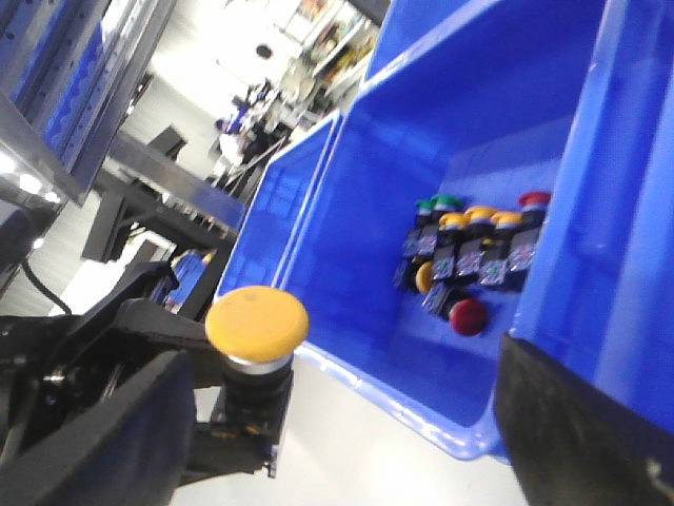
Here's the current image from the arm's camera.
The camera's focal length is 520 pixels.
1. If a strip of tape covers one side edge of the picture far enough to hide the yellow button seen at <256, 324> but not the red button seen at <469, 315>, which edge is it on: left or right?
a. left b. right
a
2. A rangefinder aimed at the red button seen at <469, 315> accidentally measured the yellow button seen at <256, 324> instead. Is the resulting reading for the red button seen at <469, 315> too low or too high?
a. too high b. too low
b
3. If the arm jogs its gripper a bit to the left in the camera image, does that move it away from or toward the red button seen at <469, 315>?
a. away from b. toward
a
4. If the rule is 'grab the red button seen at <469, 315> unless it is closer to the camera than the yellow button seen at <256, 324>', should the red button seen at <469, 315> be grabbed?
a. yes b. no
a
